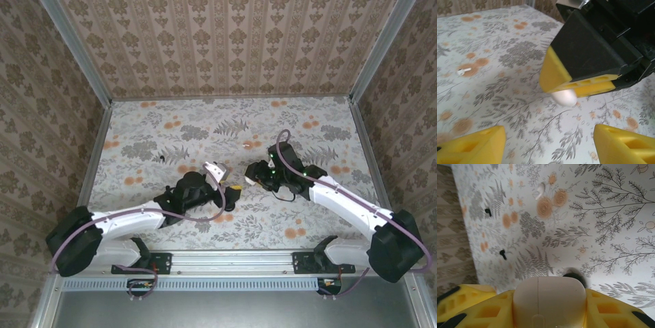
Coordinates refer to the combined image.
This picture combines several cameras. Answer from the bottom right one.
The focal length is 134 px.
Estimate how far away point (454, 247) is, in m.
0.634
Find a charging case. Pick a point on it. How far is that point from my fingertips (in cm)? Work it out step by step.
Where the fingertips would meet: pixel (548, 296), depth ~ 9.3 cm
Charging case: pixel (549, 297), depth ~ 7.1 cm
Forward = object depth - fingertip depth = 7.1 - 9.3 = -2.2 cm
Right of the fingertips ~ 0.0 cm
Down from the fingertips ~ -0.8 cm
Total distance = sqrt(forward**2 + right**2 + down**2) = sqrt((-2.2)**2 + 0.0**2 + (-0.8)**2) = 2.3 cm
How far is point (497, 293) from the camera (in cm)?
49.5
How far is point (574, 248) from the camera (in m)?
0.231
